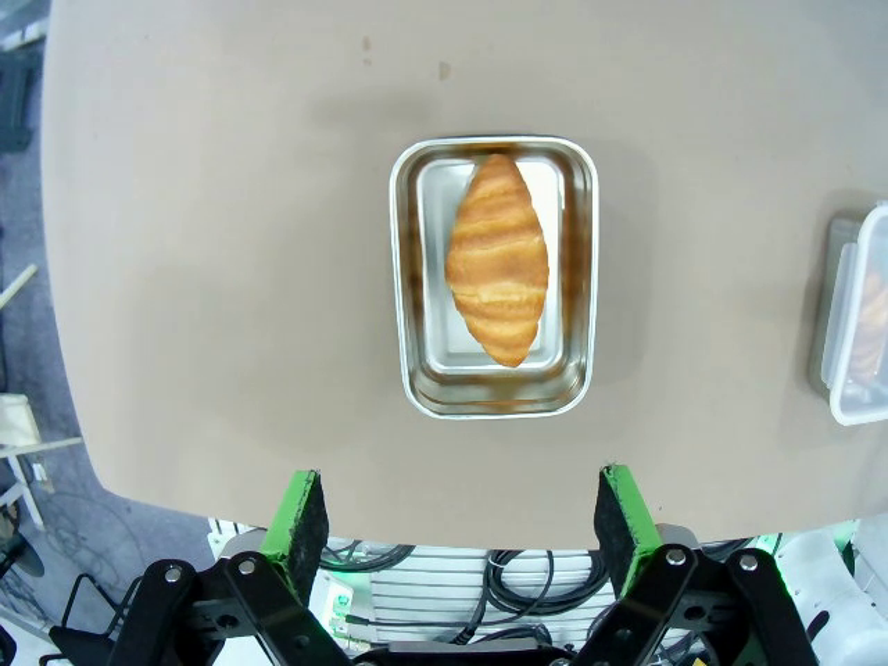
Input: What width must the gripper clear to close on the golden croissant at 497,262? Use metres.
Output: 0.064
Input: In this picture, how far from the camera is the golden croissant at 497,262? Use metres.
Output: 0.311
